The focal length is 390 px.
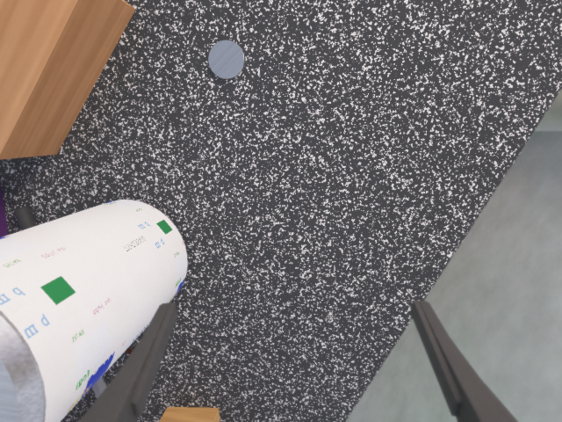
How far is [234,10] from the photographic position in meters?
0.192

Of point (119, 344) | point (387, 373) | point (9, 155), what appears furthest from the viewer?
point (387, 373)

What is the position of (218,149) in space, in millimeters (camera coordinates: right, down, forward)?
(-33, -33, 207)

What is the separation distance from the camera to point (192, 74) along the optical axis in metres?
0.201

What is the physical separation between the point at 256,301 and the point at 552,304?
572 millimetres

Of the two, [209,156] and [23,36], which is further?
[209,156]

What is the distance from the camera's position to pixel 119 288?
149 millimetres

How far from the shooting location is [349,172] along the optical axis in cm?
20.2

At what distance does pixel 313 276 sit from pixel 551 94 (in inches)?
5.71

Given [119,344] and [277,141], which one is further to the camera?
[277,141]

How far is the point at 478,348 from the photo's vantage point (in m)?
0.710

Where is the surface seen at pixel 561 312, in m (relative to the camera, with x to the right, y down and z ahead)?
(0.408, 0.148, 0.570)

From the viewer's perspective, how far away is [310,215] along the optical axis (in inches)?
8.21

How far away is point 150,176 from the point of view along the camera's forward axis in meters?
0.214

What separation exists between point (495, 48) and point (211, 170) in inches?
5.90

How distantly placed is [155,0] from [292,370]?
0.696 ft

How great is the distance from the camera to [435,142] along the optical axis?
0.636ft
